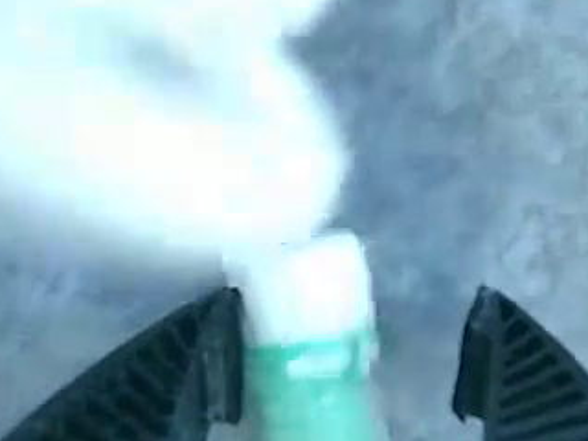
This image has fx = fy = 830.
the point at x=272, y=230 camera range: 0.13 m
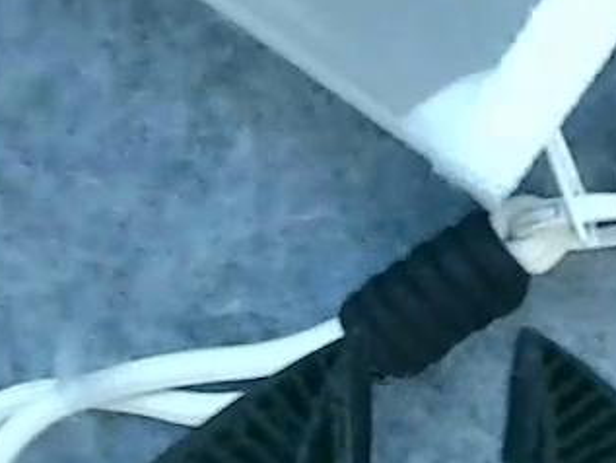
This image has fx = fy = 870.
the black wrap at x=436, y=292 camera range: 0.14 m
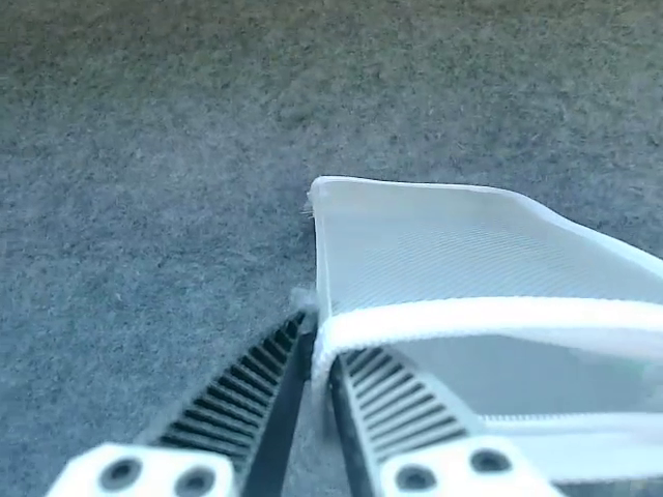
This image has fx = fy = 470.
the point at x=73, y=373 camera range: 0.29 m
